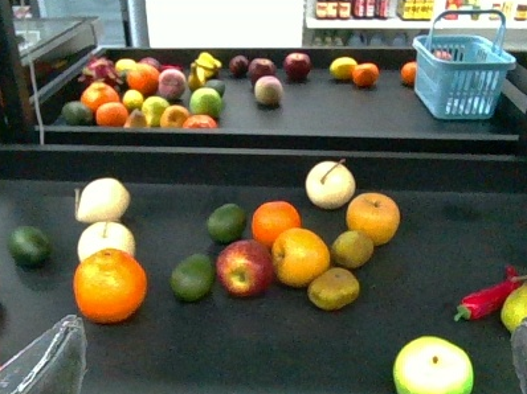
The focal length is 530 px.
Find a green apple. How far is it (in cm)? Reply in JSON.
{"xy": [432, 376], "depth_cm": 56.1}
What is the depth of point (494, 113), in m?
1.42
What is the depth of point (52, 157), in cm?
105.1
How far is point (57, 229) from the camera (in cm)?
92.0
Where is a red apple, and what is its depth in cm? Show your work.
Position in the image: (245, 269)
Opposite edges: (237, 242), (252, 296)
Span in pixels = sqrt((252 - 237)**2 + (296 - 242)**2) = 56 px
Real span ~ 7.9 cm
Distance = focal length * real span / span in pixels = 530 * 7.9 / 56 = 74.8 cm
